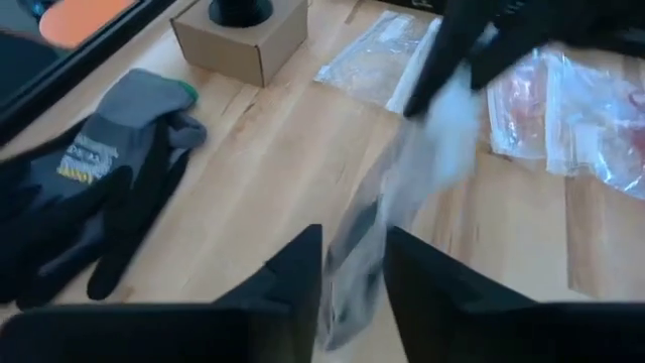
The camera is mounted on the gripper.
### Order pixel 470,296 and pixel 396,297 by distance to the camera: which is closest?
Pixel 470,296.

### Now find how far pixel 151,134 is from pixel 246,106. In mm, please. A rough figure will do.
94mm.

### Give me the range from the camera to pixel 294,291. In mm, please. A rough figure will do.
62mm.

### Pixel 160,199 — depth in mm? A rough figure will do.
269mm.

### what's the real distance pixel 160,199 to pixel 294,291
In mm, please. A rough figure will do.
245mm.

### Estimate how far from the lens pixel 556,173 is. In mm, please. A rough figure will do.
298mm.

### depth from camera for pixel 151,134
In mm, please. A rough figure will do.
292mm.

